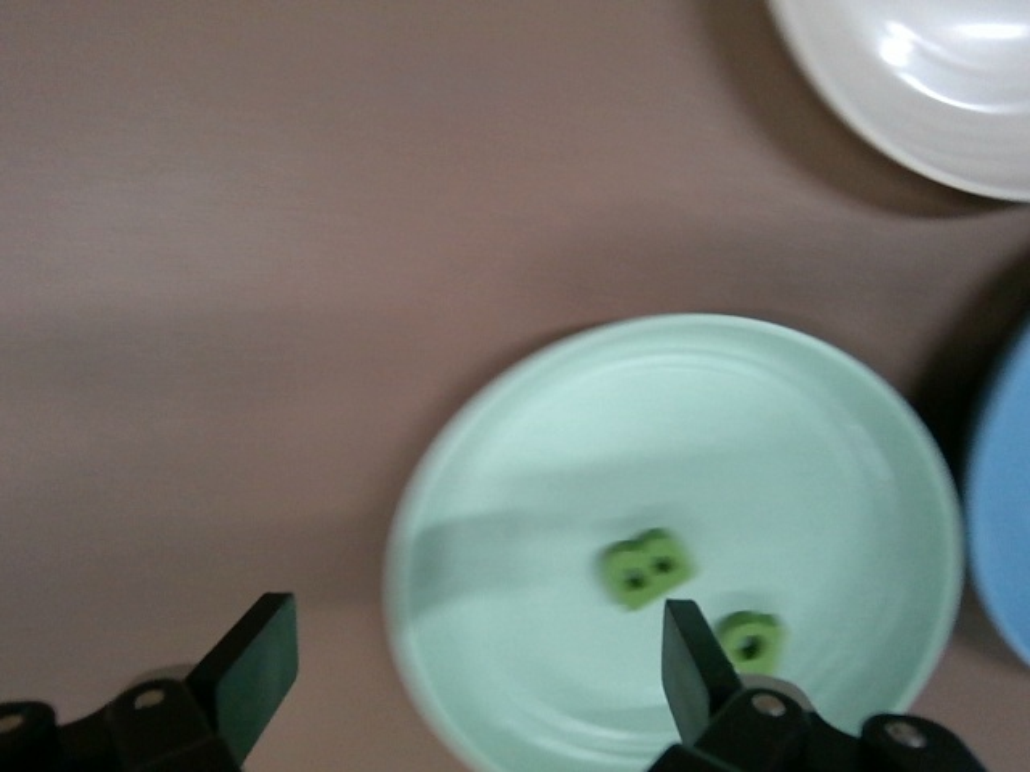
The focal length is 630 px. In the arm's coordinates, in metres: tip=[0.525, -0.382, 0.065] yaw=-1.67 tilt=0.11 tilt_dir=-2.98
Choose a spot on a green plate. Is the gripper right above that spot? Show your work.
Green plate: at (734, 435)
Spot straight below the gripper: (486, 534)
Error right in the picture ≈ 0.088 m
Error up in the picture ≈ 0.034 m
Picture right, in the arm's axes = (cos(yaw), sin(yaw)) = (cos(-1.67), sin(-1.67)) = (-0.099, -0.995)
Picture up, in the arm's axes = (-sin(yaw), cos(yaw)) = (0.995, -0.099)
Move = error right · picture right + error up · picture up = 0.088 · (-0.099, -0.995) + 0.034 · (0.995, -0.099) = (0.025, -0.091) m
New position = tip + move = (0.525, -0.382) + (0.025, -0.091) = (0.550, -0.473) m
Distance to move = √(0.025² + (-0.091)²) = 0.094 m
Lined up (within 0.02 m)? 0.094 ≥ 0.02, so no
